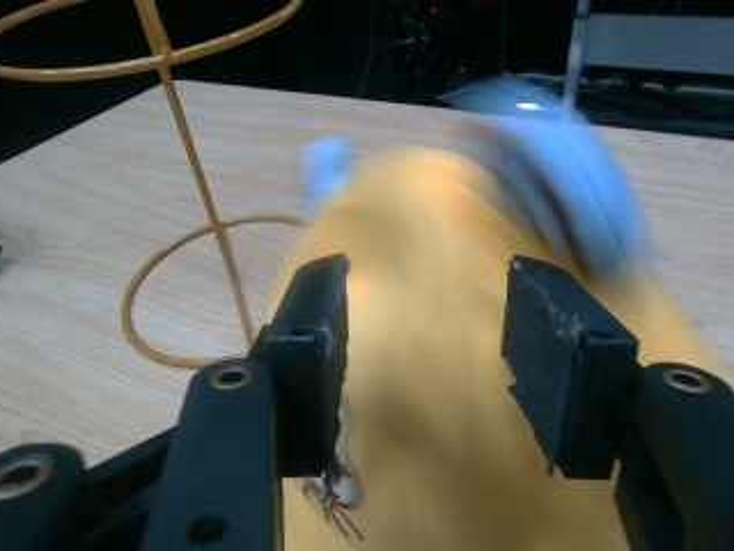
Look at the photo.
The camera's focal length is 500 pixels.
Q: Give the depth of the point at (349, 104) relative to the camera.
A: Around 59.3 centimeters.
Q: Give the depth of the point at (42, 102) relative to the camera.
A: Around 99.1 centimeters.
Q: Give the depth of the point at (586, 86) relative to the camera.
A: Around 188.2 centimeters.
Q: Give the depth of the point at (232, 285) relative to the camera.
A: Around 35.7 centimeters.
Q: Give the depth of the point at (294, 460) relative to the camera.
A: Around 7.7 centimeters.
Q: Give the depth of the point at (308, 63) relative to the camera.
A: Around 149.6 centimeters.
